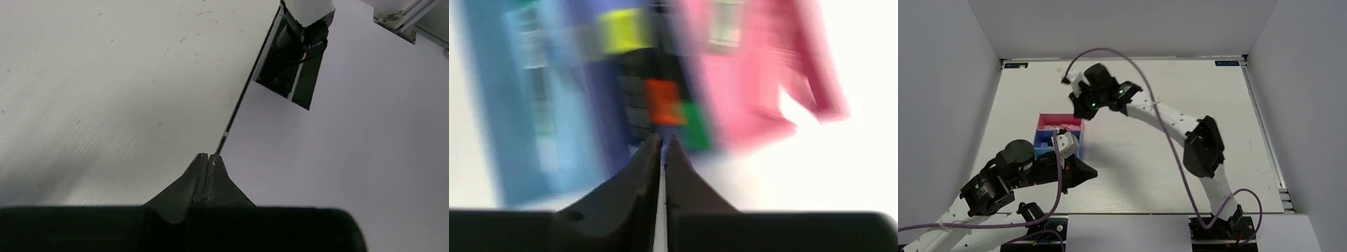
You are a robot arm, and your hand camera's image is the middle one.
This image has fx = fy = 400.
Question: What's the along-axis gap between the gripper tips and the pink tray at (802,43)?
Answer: 13.4 cm

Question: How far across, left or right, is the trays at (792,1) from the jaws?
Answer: right: 8.5 cm

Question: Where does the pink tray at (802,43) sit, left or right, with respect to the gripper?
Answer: right

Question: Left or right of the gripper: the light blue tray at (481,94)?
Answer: left

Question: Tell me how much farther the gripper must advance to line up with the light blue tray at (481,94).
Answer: 8.9 cm

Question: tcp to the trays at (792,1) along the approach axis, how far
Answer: 15.2 cm

